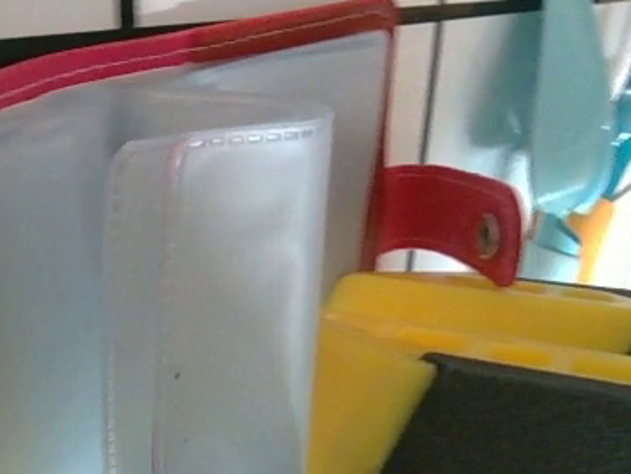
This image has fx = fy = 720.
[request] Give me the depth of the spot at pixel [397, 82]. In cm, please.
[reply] 17.1
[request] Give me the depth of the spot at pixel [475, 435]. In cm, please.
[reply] 9.3
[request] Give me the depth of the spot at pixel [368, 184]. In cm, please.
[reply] 16.2
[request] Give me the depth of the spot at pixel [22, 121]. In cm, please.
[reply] 8.5
